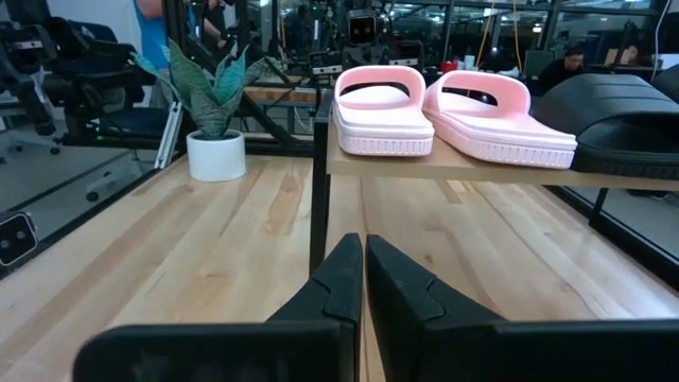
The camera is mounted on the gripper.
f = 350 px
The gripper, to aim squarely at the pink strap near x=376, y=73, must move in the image up.
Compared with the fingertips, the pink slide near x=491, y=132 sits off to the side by 106 millimeters to the right.
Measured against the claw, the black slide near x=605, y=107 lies right.
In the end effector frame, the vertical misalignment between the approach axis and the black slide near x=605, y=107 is 21 millimeters up.
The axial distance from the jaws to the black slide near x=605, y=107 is 183 millimeters.
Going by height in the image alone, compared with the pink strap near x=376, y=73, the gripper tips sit lower.
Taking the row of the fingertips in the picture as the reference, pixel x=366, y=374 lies below it.
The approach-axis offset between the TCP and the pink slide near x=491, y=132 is 164 millimeters.
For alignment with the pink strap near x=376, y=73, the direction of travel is right.
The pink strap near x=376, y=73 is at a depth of 367 millimeters.
